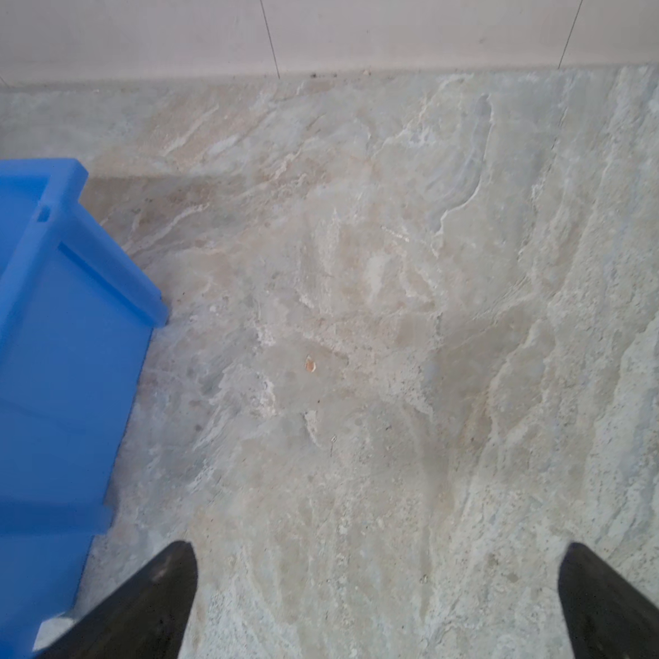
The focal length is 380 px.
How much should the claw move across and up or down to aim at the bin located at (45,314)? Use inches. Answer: Aiming the tool tip at the bin located at (45,314) without moving forward requires 7.1 inches left and 0.3 inches up.
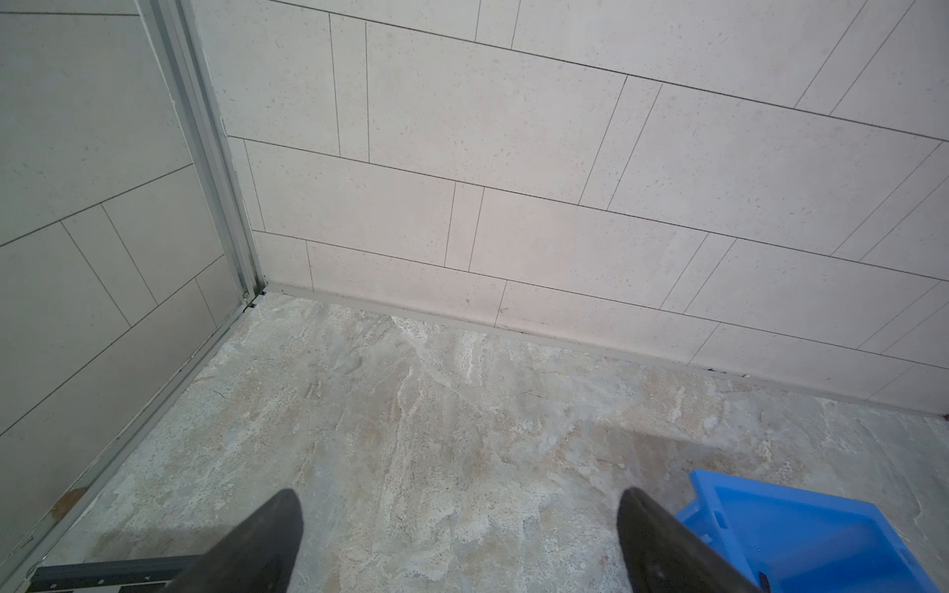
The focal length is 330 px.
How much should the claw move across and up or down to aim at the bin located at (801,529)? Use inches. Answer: Aiming the tool tip at the bin located at (801,529) without moving forward requires 11.0 inches right and 7.7 inches down.
